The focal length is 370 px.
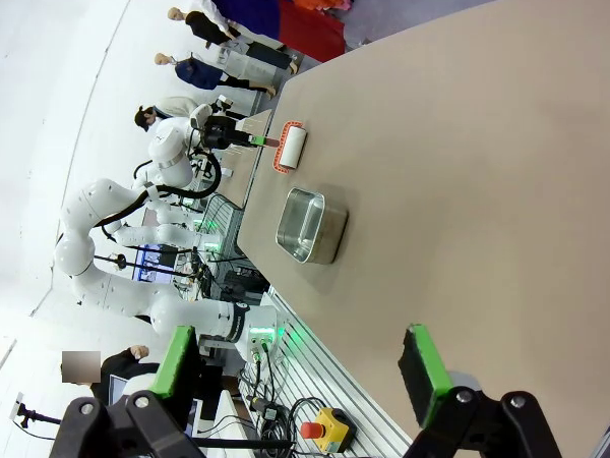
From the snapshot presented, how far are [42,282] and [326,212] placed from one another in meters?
4.969

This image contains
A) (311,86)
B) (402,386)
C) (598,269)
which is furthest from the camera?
(311,86)

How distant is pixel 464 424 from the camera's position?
3.20 inches

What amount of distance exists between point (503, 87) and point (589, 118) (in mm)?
135

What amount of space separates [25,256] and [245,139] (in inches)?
181.46

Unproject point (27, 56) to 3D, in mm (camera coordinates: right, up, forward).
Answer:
(-3526, 2216, 3371)

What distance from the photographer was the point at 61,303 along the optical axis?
163.99 inches

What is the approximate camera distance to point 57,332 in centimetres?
355.6

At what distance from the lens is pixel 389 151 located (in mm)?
584

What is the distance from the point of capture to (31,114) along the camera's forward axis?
3583 millimetres

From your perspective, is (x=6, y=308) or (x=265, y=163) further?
(x=6, y=308)

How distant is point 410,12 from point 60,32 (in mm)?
4142

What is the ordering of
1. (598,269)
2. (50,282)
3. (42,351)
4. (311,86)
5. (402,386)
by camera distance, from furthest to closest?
(50,282) → (42,351) → (311,86) → (402,386) → (598,269)

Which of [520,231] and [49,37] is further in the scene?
[49,37]

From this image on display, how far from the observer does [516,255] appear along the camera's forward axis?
0.336 m

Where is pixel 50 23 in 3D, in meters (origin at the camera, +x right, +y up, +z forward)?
(-3.265, 2.647, 3.391)

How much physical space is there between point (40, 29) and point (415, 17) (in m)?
4.437

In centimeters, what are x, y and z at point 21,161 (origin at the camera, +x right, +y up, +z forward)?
(-359.6, 88.1, 365.8)

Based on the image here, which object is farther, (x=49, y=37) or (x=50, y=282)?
(x=50, y=282)

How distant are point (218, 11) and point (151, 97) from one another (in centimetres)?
246.8

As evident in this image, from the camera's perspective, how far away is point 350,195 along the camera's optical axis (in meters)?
0.664

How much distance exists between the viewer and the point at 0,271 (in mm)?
3728

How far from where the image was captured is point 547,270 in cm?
29.9
